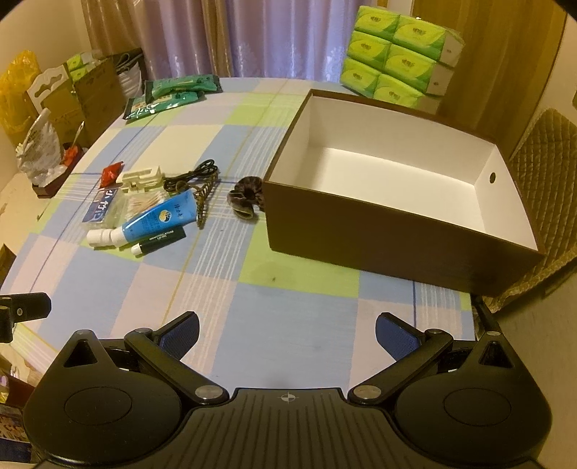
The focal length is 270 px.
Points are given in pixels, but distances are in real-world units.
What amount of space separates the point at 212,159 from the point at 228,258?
21.7 centimetres

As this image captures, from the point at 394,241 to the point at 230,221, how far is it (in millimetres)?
225

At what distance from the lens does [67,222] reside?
0.385 meters

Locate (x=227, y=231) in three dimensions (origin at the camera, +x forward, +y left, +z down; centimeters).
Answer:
(37.0, 8.3, -2.8)

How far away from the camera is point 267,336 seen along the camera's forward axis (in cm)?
28.8

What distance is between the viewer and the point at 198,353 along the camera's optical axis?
275 mm

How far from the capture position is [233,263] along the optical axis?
1.113 feet

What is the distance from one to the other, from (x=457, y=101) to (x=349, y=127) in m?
0.492

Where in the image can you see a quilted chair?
[545,152]

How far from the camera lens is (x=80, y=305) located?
11.70 inches

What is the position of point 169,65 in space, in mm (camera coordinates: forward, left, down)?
(1272, 728, -1157)

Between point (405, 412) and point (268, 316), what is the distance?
26.0 centimetres

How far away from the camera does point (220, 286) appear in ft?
1.055

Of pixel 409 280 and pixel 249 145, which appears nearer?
pixel 409 280

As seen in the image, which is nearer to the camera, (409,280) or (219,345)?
(219,345)

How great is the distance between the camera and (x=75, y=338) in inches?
2.65

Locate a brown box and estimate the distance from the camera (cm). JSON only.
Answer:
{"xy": [397, 224], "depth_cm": 24.8}

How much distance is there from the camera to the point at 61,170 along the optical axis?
814 mm

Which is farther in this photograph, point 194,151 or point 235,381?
point 194,151
